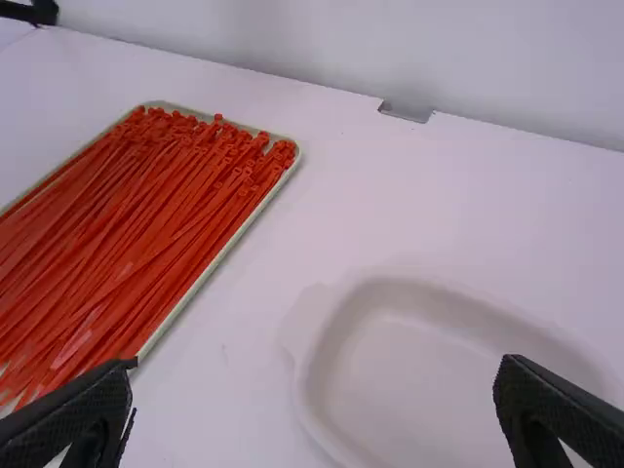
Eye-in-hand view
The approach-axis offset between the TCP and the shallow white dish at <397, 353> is 16 cm.
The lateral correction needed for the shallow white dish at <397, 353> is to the right.
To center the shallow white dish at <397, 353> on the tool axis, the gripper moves 6 cm right and 13 cm down.
